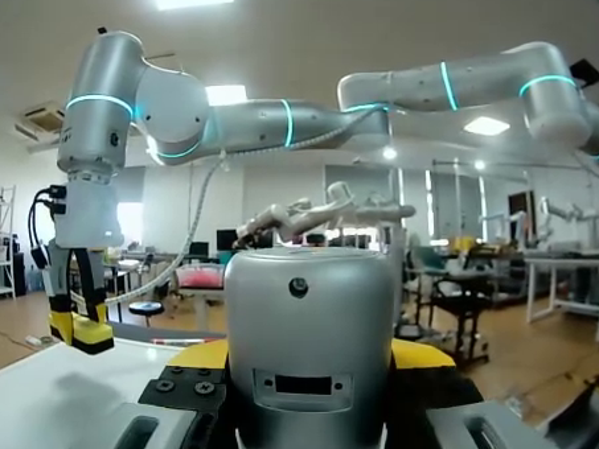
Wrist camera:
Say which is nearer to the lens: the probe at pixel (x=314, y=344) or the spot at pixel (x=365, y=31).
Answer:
The probe at pixel (x=314, y=344).
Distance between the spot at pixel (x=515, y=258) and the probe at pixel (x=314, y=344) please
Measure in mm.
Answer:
4332 mm.
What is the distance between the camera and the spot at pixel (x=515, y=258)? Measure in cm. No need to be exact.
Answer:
311 cm.
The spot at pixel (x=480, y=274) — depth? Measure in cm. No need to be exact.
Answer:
172 cm.
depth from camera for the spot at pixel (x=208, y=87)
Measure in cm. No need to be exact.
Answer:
272 cm.
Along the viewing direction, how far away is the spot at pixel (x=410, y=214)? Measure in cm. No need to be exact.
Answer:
186 cm.
